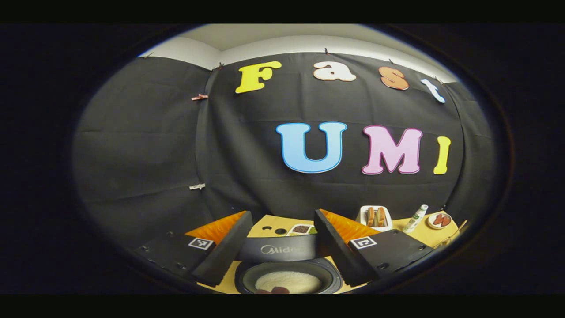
nearest pick (the point at column 246, row 130, the white toaster located at column 374, row 217):
the white toaster located at column 374, row 217
the table located at column 269, row 222 camera range:
776mm
estimated depth of the small divided dish located at column 302, row 229:
717mm
the point at column 175, row 162 depth:
644mm
